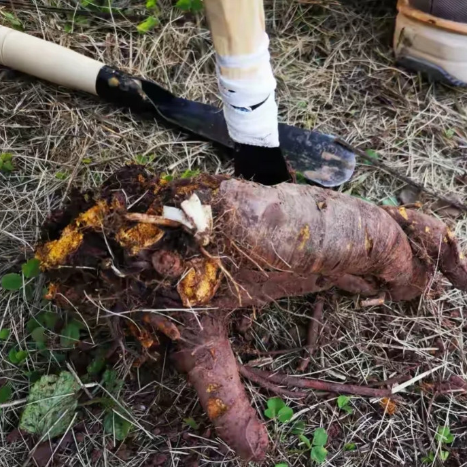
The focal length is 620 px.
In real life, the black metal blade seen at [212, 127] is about 20 cm long.
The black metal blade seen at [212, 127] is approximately 4 cm in width.
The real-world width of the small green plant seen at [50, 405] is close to 3 cm.
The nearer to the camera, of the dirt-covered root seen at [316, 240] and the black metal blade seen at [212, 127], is the dirt-covered root.
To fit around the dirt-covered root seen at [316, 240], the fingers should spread 6 cm.
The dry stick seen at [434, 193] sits 48 cm from the camera.
